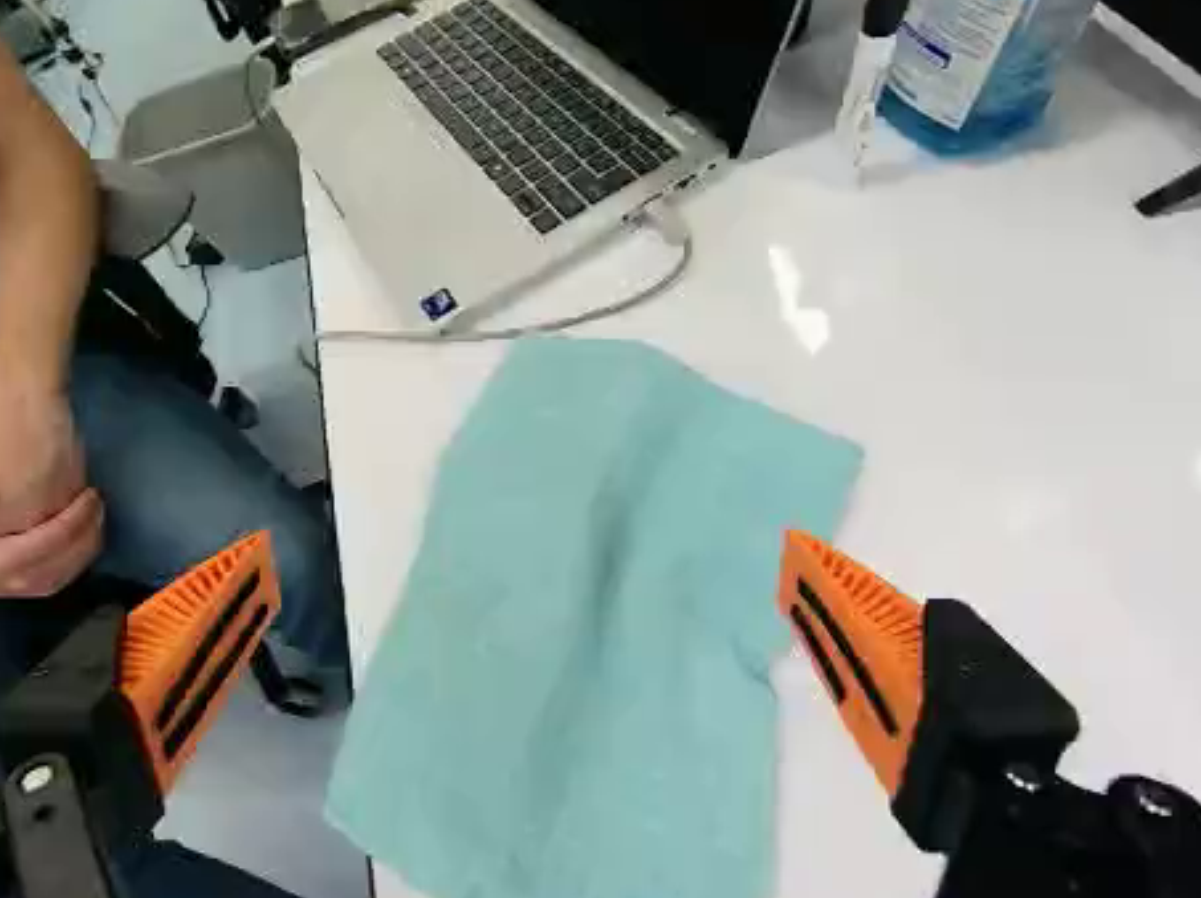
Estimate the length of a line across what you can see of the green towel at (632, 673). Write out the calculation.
Actual span ≈ 16.1 cm
Endpoints: (404, 601), (772, 718)
Span in the image = √((772 - 404)² + (718 - 601)²) = 386 px
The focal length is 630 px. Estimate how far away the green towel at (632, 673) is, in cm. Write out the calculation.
Distance = focal length · actual span / span in the image = 630 · 16.1 / 386 = 26.3 cm
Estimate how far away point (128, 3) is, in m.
2.630
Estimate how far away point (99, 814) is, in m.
0.105
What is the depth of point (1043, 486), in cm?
26.5
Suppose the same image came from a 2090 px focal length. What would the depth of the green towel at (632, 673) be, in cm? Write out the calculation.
Distance = focal length · actual span / span in the image = 2090 · 16.1 / 386 = 87.2 cm
